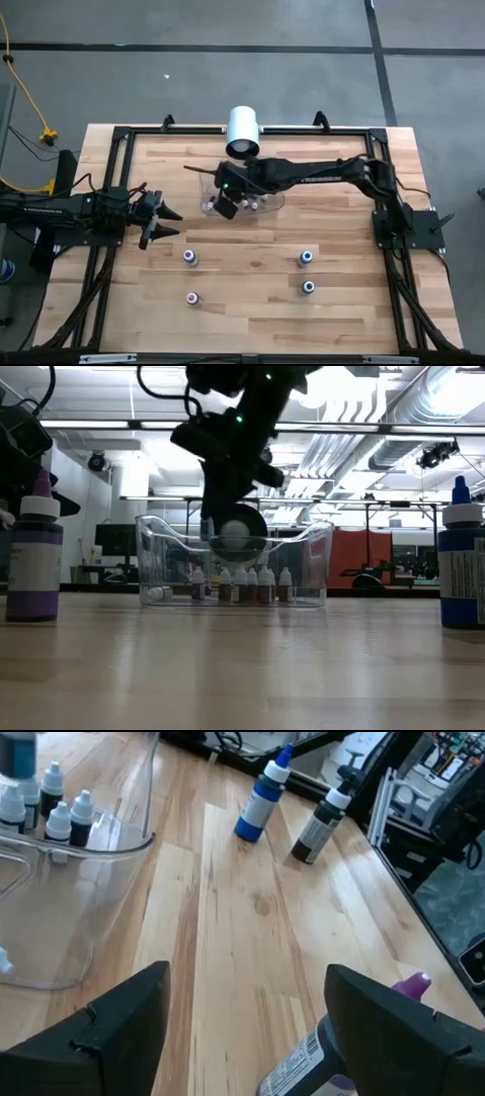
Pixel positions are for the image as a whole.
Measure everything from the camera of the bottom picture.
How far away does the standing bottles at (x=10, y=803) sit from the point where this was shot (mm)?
253 mm
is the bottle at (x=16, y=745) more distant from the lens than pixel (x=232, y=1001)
No
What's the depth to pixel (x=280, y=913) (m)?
0.373 m
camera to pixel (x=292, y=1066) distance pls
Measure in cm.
18.8 cm
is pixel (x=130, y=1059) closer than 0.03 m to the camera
No
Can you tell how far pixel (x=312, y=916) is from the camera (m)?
0.396 m
